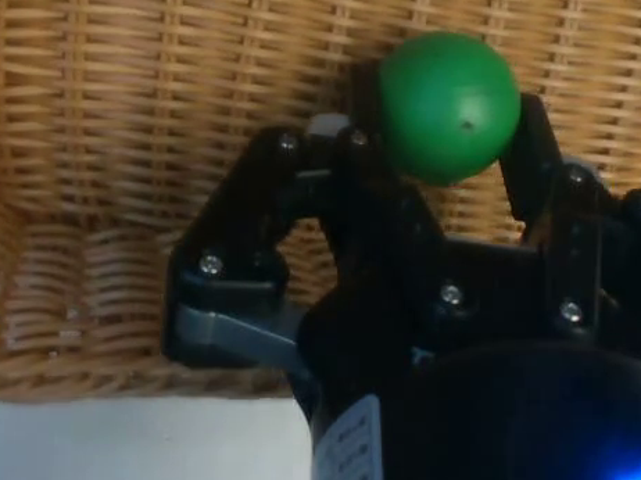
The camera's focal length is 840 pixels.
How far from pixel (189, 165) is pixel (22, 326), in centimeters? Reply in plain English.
Around 7.0 cm, point to point.

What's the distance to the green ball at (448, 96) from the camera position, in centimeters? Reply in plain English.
21.1 cm, roughly.

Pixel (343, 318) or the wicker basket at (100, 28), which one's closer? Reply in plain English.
The nearer one is pixel (343, 318).

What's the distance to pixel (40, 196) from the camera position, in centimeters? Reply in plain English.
The camera is 26.1 cm from pixel (40, 196).

